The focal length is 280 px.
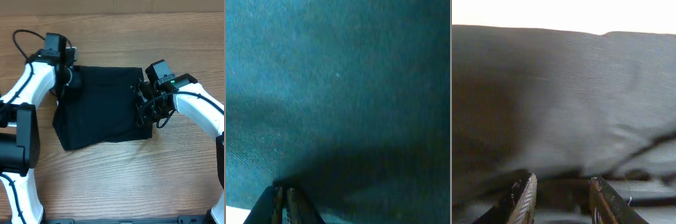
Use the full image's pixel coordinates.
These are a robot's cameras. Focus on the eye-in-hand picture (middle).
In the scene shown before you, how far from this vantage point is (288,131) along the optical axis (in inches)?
4.71

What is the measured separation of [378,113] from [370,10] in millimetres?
39

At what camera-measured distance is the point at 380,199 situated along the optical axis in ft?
0.388

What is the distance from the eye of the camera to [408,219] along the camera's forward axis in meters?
0.119

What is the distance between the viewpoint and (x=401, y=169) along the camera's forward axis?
0.116 m

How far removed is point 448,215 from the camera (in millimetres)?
119

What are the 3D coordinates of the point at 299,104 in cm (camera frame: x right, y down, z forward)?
(-1.6, -0.3, 11.7)

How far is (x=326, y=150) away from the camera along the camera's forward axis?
0.389 feet

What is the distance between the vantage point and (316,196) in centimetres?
12.1

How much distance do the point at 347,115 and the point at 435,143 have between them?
33 millimetres

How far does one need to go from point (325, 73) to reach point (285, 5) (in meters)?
0.032

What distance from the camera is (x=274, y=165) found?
0.121 metres

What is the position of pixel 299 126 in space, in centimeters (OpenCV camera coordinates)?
(-1.6, 0.6, 11.9)

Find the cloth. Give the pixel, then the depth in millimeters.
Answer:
(294, 57), 113 millimeters

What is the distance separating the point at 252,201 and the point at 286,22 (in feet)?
0.271
